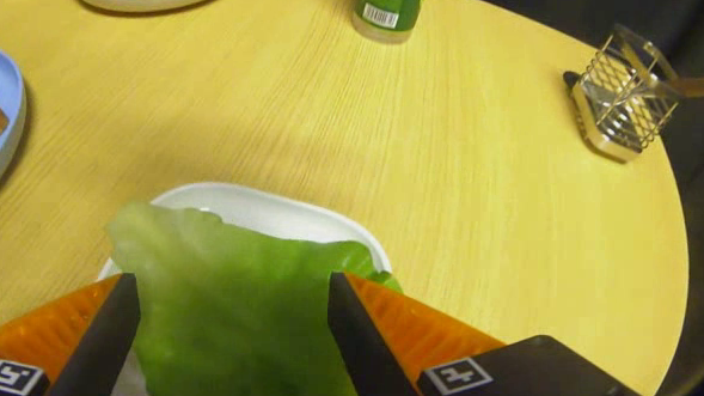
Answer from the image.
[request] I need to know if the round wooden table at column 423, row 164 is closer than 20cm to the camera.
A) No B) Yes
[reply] A
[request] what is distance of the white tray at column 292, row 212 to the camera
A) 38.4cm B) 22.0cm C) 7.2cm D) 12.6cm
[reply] B
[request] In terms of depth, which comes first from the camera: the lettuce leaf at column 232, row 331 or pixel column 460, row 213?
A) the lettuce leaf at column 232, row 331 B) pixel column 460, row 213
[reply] A
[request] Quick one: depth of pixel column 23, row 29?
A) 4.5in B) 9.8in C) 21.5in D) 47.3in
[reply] B
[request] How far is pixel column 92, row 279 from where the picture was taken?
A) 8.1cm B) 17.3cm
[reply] B
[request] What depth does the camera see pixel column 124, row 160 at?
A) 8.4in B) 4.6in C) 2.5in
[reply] A
